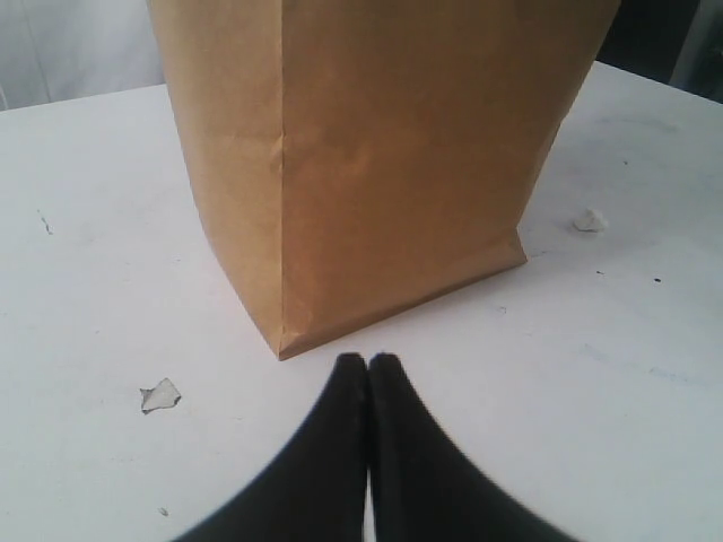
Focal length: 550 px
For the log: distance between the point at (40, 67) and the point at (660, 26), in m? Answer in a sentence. distance from the point at (40, 67) to the point at (660, 26) is roughly 1.367 metres
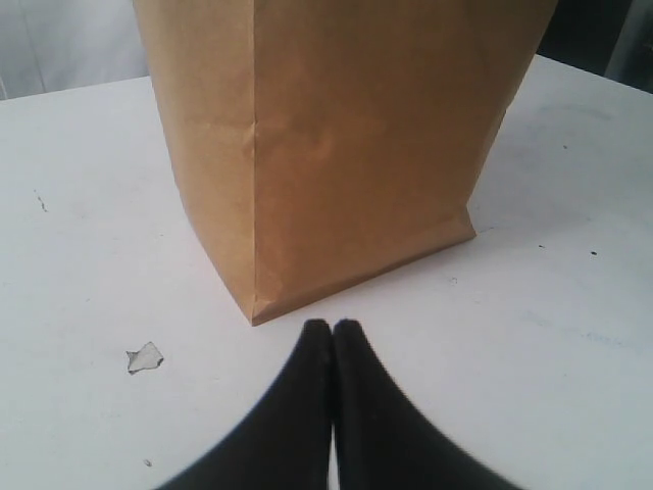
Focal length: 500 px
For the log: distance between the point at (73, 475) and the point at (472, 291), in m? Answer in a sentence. distance from the point at (73, 475) to the point at (472, 291) is roughly 0.271 metres
